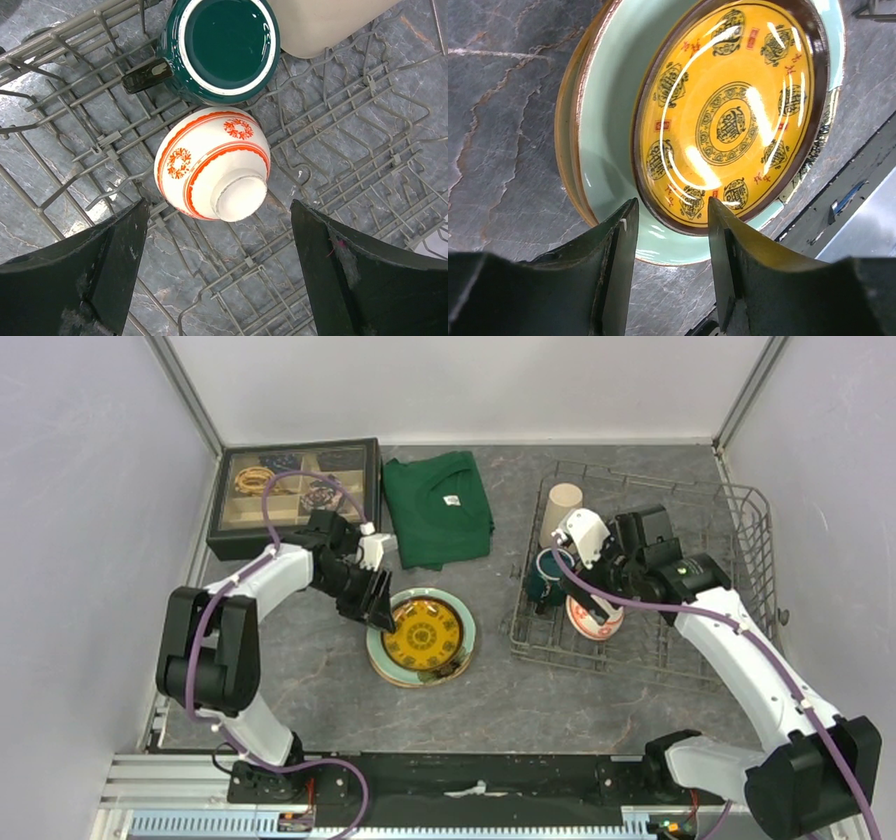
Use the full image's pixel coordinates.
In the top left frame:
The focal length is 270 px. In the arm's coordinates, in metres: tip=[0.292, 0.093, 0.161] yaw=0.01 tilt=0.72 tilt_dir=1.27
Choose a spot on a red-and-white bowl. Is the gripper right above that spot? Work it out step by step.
Red-and-white bowl: at (210, 165)
Spot straight below the gripper: (196, 179)
Offset right in the image ≈ 0.010 m
Offset up in the image ≈ 0.011 m
Image right, in the arm's axes = (cos(yaw), sin(yaw)) = (cos(0.01), sin(0.01)) = (1.000, 0.010)
Image up, in the arm's axes = (-sin(yaw), cos(yaw)) = (-0.010, 1.000)
Move = offset right · image right + offset up · image up = 0.010 · (1.000, 0.010) + 0.011 · (-0.010, 1.000) = (0.010, 0.011) m
Goal = tip + move = (0.292, 0.093) + (0.010, 0.011) = (0.302, 0.104) m
Distance to move = √(0.010² + 0.011²) = 0.015 m
Lined up (within 0.02 m)? 0.015 < 0.02, so yes
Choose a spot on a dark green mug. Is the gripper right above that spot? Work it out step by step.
Dark green mug: at (224, 45)
Spot straight below the gripper: (196, 179)
Offset right in the image ≈ 0.018 m
Offset up in the image ≈ 0.095 m
Image right, in the arm's axes = (cos(yaw), sin(yaw)) = (cos(0.01), sin(0.01)) = (1.000, 0.010)
Image up, in the arm's axes = (-sin(yaw), cos(yaw)) = (-0.010, 1.000)
Move = offset right · image right + offset up · image up = 0.018 · (1.000, 0.010) + 0.095 · (-0.010, 1.000) = (0.017, 0.095) m
Goal = tip + move = (0.292, 0.093) + (0.017, 0.095) = (0.309, 0.188) m
Distance to move = √(0.017² + 0.095²) = 0.097 m
Lined up (within 0.02 m)? 0.097 ≥ 0.02, so no
